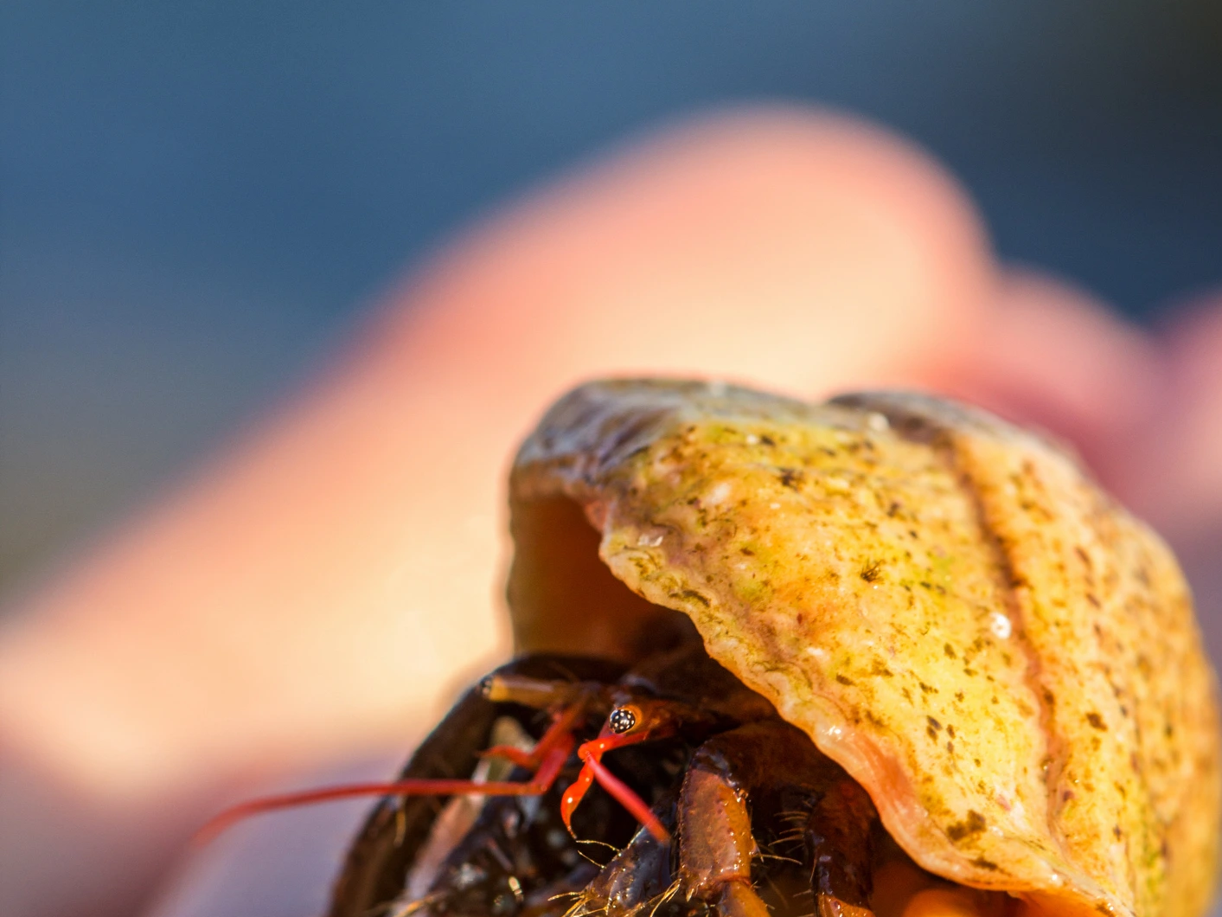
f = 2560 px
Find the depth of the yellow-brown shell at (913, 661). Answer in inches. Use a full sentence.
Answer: Looking through the camera, the yellow-brown shell at (913, 661) is about 3.2 inches away.
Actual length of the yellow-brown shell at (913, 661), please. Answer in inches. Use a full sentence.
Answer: Lengthwise, the yellow-brown shell at (913, 661) comes in at around 1.1 inches.
